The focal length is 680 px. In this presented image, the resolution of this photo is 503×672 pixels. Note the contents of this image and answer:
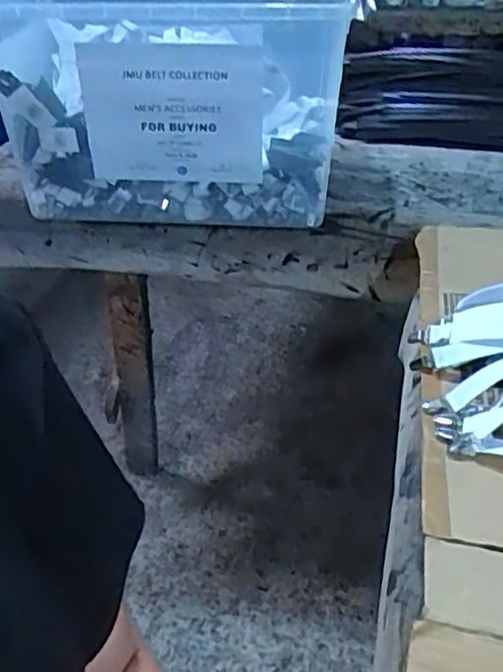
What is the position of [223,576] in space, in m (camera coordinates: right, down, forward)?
(-0.062, 0.525, 1.493)

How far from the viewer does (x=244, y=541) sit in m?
1.56

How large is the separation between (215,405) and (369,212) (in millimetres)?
930

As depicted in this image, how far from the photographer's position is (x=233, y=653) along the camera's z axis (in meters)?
1.35

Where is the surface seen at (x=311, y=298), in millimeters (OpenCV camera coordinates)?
(199, -125, 2244)

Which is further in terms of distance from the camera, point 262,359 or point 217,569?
point 262,359

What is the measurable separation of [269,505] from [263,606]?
26.5 cm

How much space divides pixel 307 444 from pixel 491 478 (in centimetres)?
123.0

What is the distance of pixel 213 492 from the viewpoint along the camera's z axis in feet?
5.52

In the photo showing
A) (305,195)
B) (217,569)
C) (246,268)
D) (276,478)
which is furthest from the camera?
(276,478)

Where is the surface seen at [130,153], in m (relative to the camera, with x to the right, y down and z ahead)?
(-0.192, -0.289, 1.071)

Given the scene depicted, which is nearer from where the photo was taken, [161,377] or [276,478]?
[276,478]

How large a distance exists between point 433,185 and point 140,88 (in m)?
0.58

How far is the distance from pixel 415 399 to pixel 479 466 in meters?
0.13

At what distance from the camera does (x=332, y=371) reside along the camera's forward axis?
2073 mm

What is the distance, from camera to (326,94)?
1186 mm

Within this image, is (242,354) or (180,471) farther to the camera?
(242,354)

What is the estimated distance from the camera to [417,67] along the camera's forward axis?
1.71 meters

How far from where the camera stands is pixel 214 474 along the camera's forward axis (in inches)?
67.83

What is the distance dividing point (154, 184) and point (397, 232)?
0.41 m

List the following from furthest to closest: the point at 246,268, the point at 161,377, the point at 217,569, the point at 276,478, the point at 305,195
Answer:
the point at 161,377 → the point at 276,478 → the point at 217,569 → the point at 246,268 → the point at 305,195

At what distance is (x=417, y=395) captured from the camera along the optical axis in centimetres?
79.4

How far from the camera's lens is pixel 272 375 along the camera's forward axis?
2.05m
